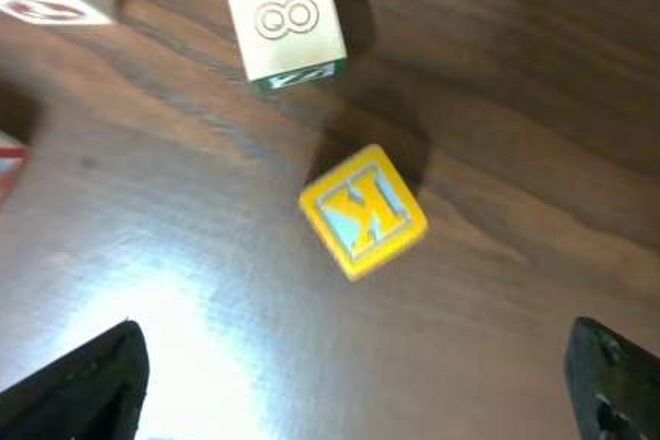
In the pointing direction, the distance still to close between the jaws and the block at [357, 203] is 6 centimetres.
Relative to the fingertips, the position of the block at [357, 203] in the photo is higher.
